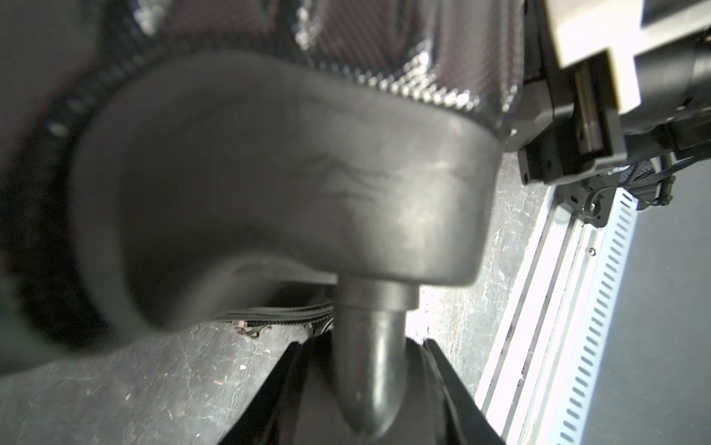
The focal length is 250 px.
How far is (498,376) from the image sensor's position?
10.27 inches

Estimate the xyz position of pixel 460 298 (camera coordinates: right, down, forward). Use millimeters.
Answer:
(110, 82, 267)

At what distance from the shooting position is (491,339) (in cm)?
26.7

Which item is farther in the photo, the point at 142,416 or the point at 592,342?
the point at 592,342

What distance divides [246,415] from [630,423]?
44.5 centimetres

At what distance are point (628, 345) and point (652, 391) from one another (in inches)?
2.24

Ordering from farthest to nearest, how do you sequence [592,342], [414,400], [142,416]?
1. [592,342]
2. [142,416]
3. [414,400]

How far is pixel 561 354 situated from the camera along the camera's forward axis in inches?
10.91

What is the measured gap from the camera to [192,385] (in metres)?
0.205

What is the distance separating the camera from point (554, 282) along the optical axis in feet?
0.950

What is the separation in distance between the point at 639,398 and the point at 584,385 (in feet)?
0.263

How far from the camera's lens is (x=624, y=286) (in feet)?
1.018

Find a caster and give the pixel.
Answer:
(369,346)

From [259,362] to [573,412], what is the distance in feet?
1.112

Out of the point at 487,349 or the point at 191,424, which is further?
the point at 487,349

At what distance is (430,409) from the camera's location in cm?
6.1

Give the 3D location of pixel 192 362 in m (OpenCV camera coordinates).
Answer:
(-0.138, 0.114, 0.207)

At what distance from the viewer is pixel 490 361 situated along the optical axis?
262 mm
